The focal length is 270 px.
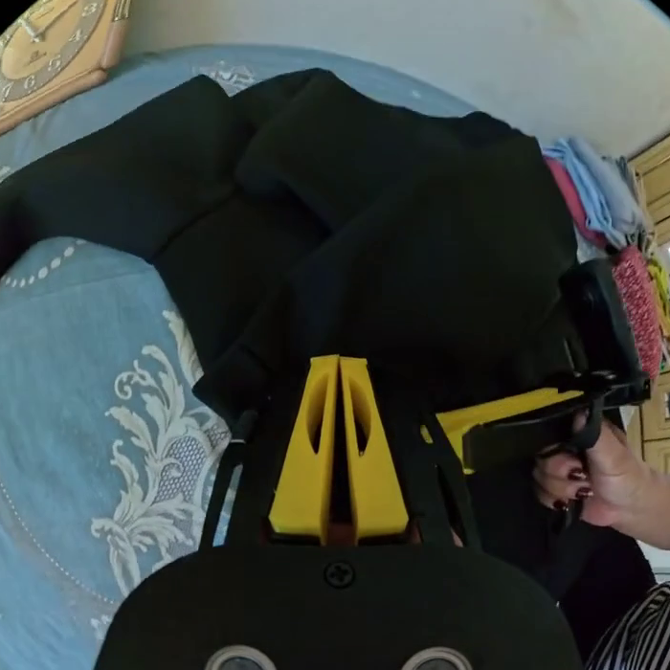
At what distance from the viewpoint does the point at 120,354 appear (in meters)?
0.157

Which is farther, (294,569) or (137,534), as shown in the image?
(137,534)

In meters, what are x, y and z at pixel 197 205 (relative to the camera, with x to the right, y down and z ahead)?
(-0.113, -0.111, 0.196)

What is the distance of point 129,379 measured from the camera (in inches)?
6.07

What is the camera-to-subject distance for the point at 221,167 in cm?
21.5

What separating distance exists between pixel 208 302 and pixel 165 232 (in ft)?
0.247

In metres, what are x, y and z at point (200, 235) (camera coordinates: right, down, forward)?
(-0.103, -0.079, 0.188)

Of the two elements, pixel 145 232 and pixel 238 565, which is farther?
pixel 145 232

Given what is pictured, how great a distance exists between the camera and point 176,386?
163 mm

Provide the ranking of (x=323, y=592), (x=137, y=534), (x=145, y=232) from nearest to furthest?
(x=323, y=592) < (x=137, y=534) < (x=145, y=232)

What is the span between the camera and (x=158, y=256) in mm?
178

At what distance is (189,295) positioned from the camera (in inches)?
6.96

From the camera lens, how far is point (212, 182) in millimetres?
207

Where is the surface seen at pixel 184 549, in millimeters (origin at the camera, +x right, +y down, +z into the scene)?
(-105, 141, 125)

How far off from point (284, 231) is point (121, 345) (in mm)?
151

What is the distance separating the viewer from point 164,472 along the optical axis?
5.58 inches

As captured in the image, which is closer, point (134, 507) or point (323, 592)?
point (323, 592)

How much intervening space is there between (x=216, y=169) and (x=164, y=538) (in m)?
0.302

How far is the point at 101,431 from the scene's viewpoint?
0.444 ft

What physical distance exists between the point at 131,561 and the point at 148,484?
0.064 metres

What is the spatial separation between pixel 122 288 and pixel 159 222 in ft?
0.196

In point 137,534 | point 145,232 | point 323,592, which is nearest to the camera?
point 323,592
